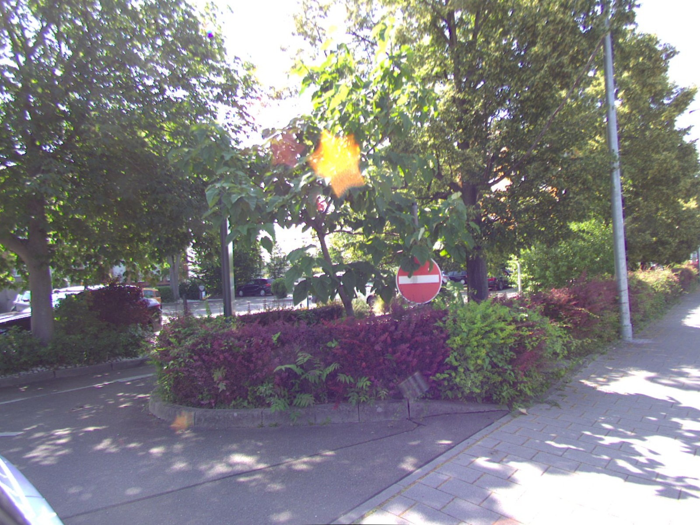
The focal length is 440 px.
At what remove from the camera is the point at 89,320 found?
10.2 m

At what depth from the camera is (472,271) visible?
28.2 feet

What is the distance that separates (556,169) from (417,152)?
3.08 meters

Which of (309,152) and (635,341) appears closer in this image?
(309,152)

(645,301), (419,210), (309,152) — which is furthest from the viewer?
(645,301)

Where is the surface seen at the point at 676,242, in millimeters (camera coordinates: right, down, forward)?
(11922, -701, 15730)

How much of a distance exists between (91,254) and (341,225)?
25.7 ft

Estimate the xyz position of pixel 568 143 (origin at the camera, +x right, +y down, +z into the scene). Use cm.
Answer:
(375, -197, 740)

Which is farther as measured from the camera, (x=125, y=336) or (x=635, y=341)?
(x=125, y=336)

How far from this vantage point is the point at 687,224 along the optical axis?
1796cm

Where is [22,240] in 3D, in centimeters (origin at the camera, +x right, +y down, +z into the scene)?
(-682, -44, 921)

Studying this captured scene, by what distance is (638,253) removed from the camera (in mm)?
15436

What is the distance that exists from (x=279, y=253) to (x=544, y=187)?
3588cm

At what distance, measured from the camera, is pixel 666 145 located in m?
15.6

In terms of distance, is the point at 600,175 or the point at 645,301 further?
the point at 645,301

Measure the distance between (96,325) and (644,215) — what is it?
18420 mm

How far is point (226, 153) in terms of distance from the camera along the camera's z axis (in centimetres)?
555

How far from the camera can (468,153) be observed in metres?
7.62

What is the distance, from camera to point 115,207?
939 cm

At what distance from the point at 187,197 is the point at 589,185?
7267mm

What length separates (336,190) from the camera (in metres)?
4.67

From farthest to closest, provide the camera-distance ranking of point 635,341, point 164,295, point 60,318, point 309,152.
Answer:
point 164,295 > point 60,318 > point 635,341 > point 309,152

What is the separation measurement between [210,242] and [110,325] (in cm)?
344
